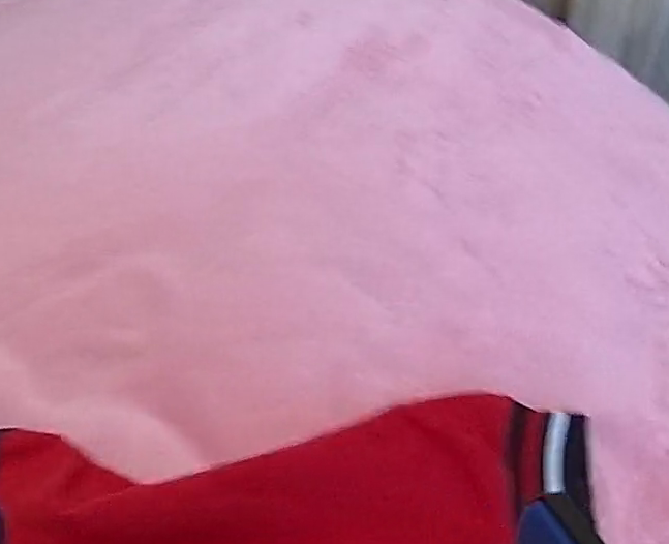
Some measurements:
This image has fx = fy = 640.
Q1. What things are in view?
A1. Pink cloth, red fabric with a striped band, and part of a blue and black object at the bottom edge.

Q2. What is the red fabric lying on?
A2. A pink cloth surface

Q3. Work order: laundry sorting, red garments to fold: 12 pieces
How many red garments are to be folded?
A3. 12 pieces

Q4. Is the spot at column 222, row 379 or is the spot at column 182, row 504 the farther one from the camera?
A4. The spot at column 222, row 379

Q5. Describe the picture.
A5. A close-up of red fabric with a dark and white striped edge against a broad expanse of pale pink cloth.

